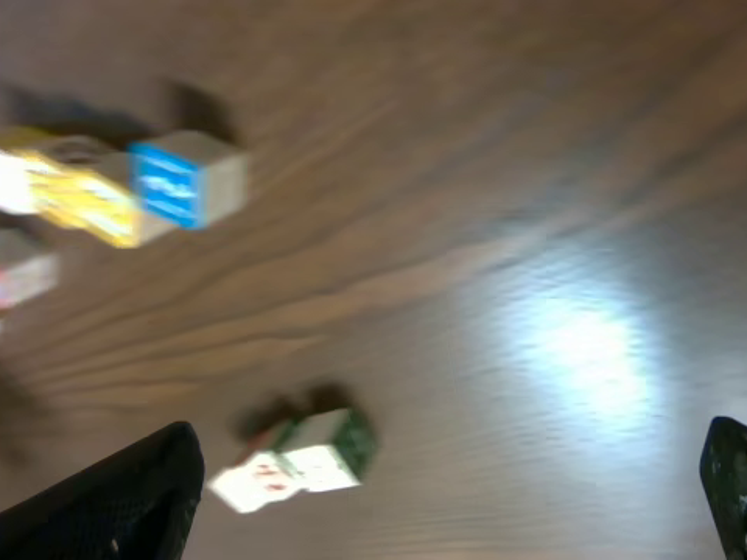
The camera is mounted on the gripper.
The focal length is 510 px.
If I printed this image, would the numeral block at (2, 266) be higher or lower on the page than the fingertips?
higher
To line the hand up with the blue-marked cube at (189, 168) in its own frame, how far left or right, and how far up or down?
left 4.0 in; up 1.1 in
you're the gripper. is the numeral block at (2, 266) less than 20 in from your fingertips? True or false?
true
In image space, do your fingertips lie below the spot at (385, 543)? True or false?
false
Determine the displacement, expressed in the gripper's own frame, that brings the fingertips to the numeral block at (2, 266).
left 9.6 in; down 1.5 in; forward 7.1 in
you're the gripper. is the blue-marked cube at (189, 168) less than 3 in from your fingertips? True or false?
false
